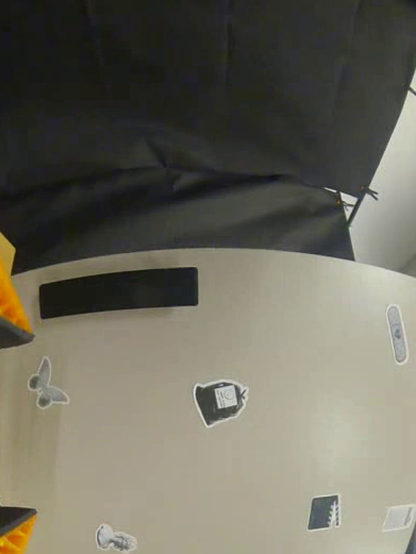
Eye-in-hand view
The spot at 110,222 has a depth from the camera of 40.5 inches.
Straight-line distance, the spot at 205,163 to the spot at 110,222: 15.4 inches.
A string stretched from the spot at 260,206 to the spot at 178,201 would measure 12.1 inches.
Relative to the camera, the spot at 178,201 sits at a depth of 42.8 inches.
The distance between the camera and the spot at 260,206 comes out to 45.9 inches.
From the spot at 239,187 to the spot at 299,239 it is 11.0 inches.
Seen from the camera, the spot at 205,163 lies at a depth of 44.0 inches.
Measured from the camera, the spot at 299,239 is 46.1 inches away.
